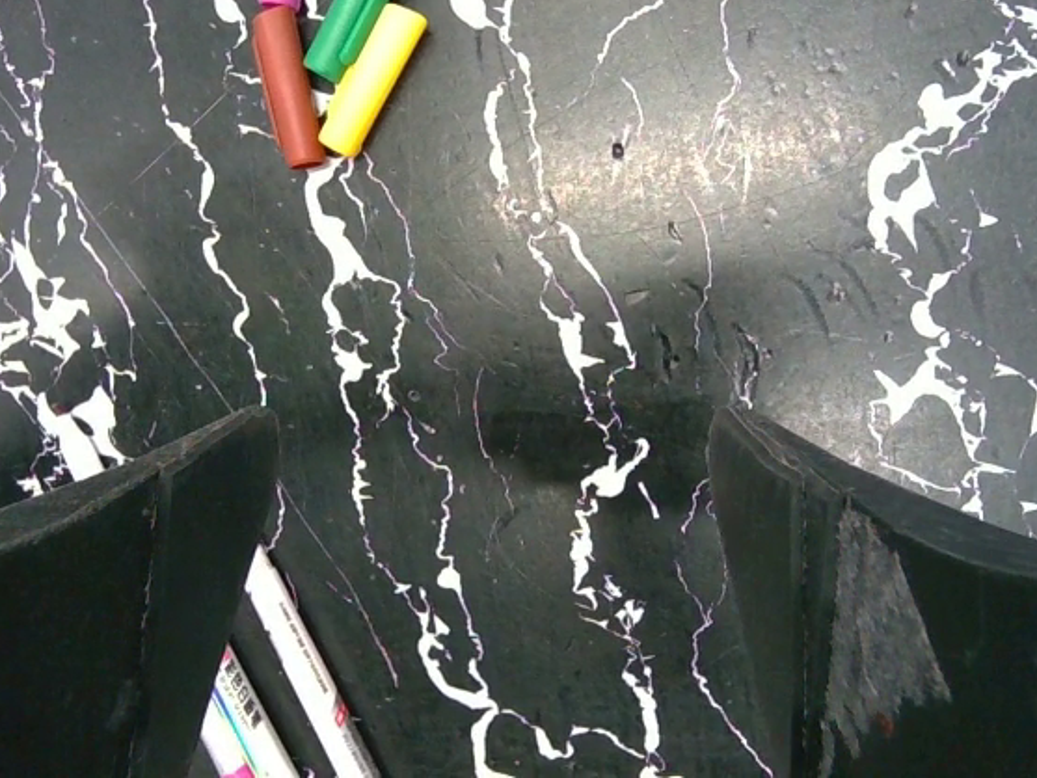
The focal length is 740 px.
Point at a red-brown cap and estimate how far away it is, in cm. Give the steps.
Location: (276, 28)
Edge pixels: (269, 9), (303, 166)
Size in pixels = √((303 − 269)² + (166 − 9)²) = 161 px
Physical size ≈ 4.2 cm
Distance from the camera = focal length × physical size ÷ size in pixels = 740 × 4.2 ÷ 161 = 19.3 cm
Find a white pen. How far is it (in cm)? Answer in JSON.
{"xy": [309, 676], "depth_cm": 21.5}
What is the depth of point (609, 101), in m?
0.193
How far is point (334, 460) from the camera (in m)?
0.217
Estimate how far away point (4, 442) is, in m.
0.234
